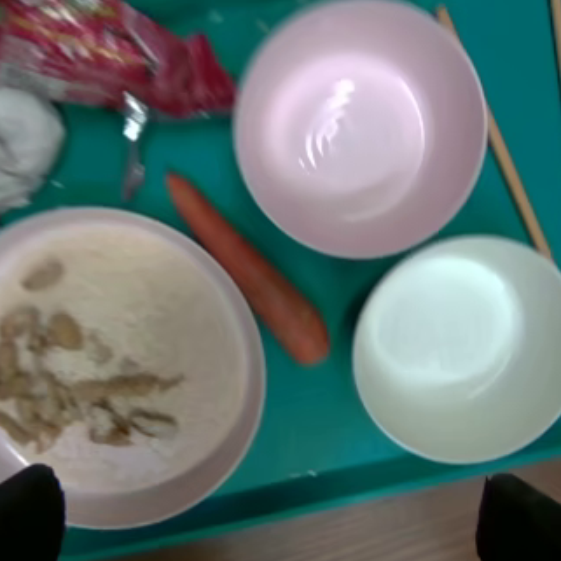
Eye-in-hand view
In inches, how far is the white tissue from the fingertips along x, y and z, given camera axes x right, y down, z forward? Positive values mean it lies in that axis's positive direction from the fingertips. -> (-5.3, -4.6, 7.4)
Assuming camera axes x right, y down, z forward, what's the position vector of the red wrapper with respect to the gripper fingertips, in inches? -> (-3.9, -6.1, 7.2)
